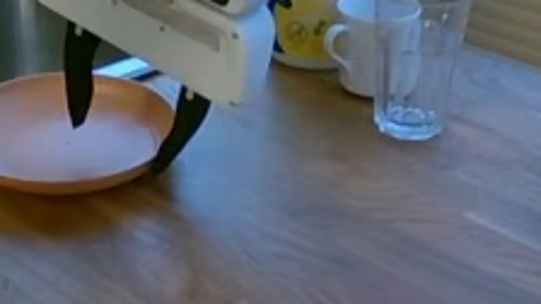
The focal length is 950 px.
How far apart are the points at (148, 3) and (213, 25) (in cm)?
5.8
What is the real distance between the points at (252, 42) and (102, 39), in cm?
15.4
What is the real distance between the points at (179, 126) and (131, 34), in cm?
7.9
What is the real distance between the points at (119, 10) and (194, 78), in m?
0.077
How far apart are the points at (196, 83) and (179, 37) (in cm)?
3.6
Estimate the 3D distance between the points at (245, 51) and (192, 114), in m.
0.084
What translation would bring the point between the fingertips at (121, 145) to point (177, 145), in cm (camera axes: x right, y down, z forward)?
4.9, 0.3, -4.0
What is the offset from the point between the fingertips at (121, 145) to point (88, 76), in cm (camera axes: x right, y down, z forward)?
-2.4, -5.5, -2.5
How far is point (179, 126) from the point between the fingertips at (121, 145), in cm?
7.6
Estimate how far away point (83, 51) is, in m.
0.756
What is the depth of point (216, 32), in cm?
68.0
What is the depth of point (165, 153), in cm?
75.8
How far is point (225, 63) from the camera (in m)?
0.684
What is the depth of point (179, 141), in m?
0.749
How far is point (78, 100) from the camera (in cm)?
78.1
